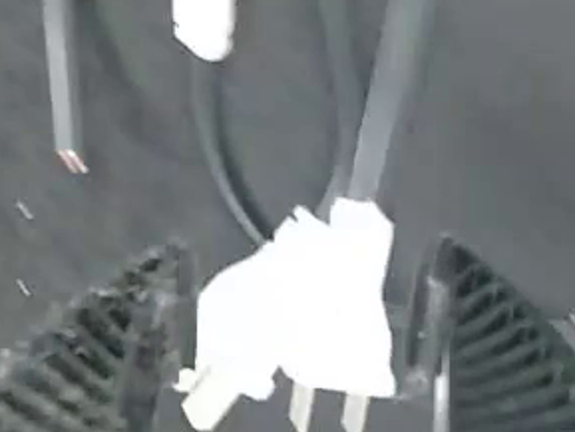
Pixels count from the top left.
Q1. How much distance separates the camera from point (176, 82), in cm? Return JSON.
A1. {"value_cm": 19.1}

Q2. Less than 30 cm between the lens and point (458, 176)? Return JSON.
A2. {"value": true}

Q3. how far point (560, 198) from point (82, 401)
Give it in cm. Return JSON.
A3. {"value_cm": 14.0}

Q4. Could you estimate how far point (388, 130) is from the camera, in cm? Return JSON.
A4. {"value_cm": 19.8}

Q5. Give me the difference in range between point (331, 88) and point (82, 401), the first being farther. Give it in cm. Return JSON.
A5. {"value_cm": 9.6}

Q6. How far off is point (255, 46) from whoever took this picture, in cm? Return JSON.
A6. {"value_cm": 18.9}

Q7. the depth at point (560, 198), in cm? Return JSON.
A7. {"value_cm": 20.7}

